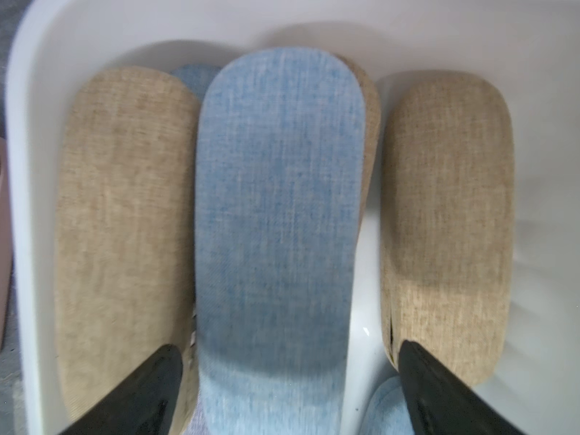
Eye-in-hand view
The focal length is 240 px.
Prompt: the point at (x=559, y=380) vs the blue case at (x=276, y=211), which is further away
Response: point at (x=559, y=380)

